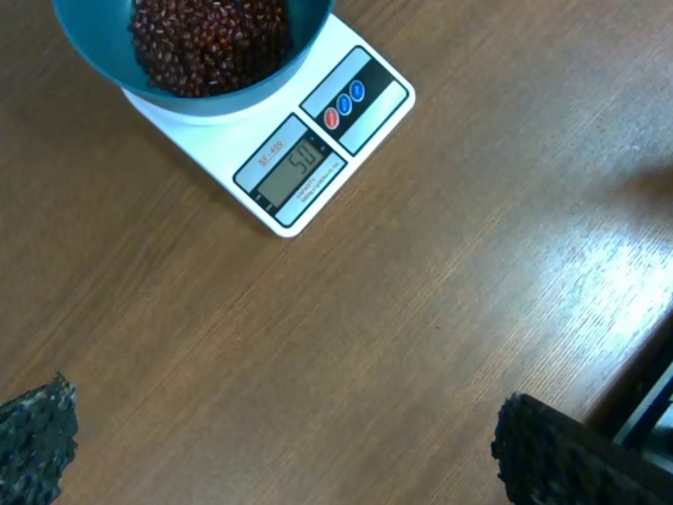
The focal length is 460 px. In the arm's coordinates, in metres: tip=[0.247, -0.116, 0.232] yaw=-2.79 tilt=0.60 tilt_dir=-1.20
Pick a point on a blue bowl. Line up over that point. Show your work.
Blue bowl: at (94, 20)
Where the gripper would land: (296, 346)
Gap right in the image: about -0.130 m
Gap up in the image: about 0.207 m
Image right, in the arm's axes = (cos(yaw), sin(yaw)) = (cos(-2.79), sin(-2.79)) = (-0.939, -0.344)
Image up, in the arm's axes = (-sin(yaw), cos(yaw)) = (0.344, -0.939)
Move = gap right * image right + gap up * image up = -0.130 * (-0.939, -0.344) + 0.207 * (0.344, -0.939) = (0.193, -0.150) m
Goal = tip + move = (0.247, -0.116) + (0.193, -0.150) = (0.440, -0.266) m
Length of the move = sqrt(0.193^2 + (-0.150)^2) = 0.244 m
Lined up to begin with (within 0.02 m)? 0.244 >= 0.02, so no
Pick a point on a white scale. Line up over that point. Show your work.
White scale: at (282, 152)
Where the gripper would land: (296, 346)
Gap right in the image: about -0.011 m
Gap up in the image: about 0.140 m
Image right, in the arm's axes = (cos(yaw), sin(yaw)) = (cos(-2.79), sin(-2.79)) = (-0.939, -0.344)
Image up, in the arm's axes = (-sin(yaw), cos(yaw)) = (0.344, -0.939)
Move = gap right * image right + gap up * image up = -0.011 * (-0.939, -0.344) + 0.140 * (0.344, -0.939) = (0.058, -0.128) m
Goal = tip + move = (0.247, -0.116) + (0.058, -0.128) = (0.305, -0.244) m
Length of the move = sqrt(0.058^2 + (-0.128)^2) = 0.141 m
Lined up to begin with (within 0.02 m)? 0.141 >= 0.02, so no
